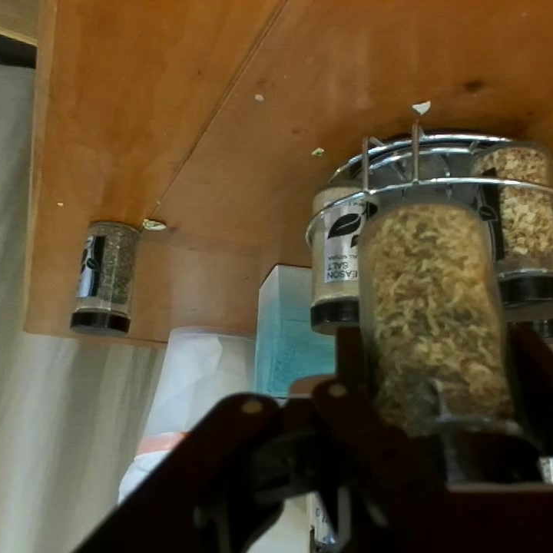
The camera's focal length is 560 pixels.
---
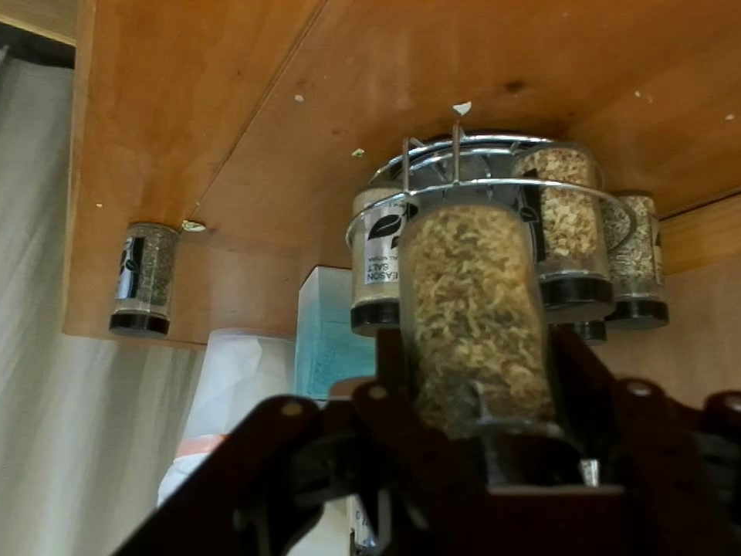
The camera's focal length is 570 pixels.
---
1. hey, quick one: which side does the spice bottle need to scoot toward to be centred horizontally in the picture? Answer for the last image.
Right
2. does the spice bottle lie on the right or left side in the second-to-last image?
Left
